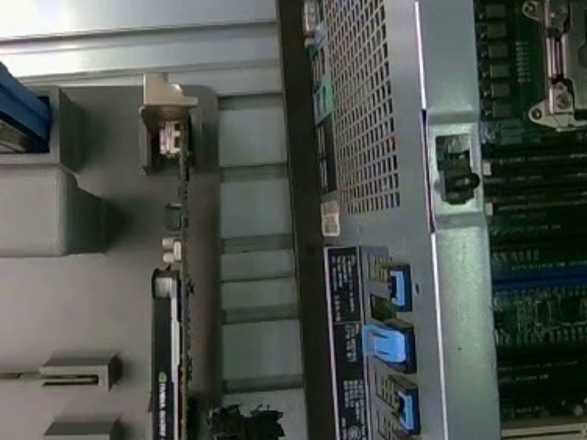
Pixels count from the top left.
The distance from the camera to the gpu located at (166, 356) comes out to 257 mm.
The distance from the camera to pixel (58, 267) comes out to 322 mm.
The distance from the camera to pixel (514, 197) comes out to 343 mm.
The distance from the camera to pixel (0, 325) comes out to 316 mm.
